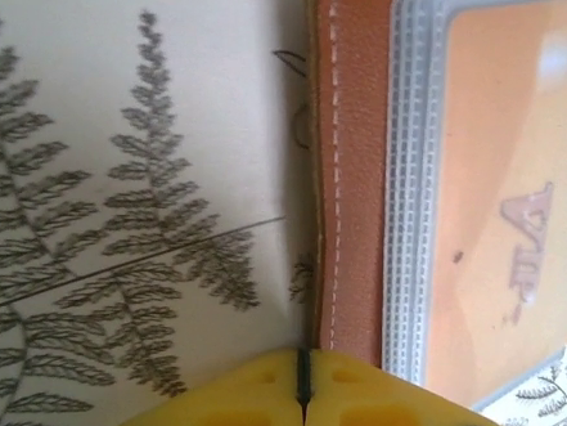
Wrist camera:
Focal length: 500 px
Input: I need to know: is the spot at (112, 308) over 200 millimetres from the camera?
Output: no
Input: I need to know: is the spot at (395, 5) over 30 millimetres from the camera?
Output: yes
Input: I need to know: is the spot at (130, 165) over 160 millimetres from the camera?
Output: no
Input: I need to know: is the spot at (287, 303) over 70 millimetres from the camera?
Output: yes
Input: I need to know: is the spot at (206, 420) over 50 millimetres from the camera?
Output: yes
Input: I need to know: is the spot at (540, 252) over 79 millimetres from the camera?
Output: yes
